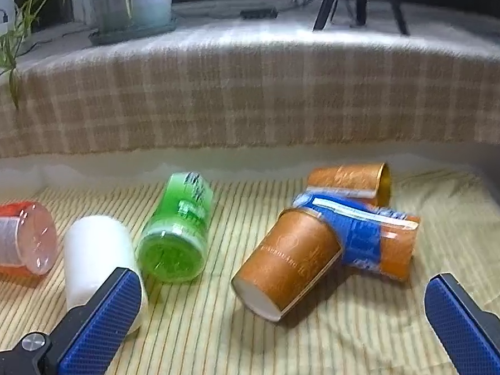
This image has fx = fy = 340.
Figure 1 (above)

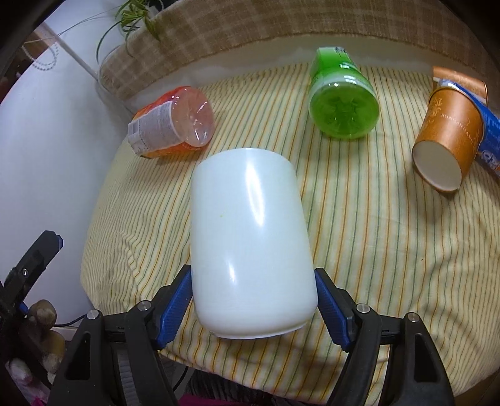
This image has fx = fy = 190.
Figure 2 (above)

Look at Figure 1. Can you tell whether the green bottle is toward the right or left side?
left
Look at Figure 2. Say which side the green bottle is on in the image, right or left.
right
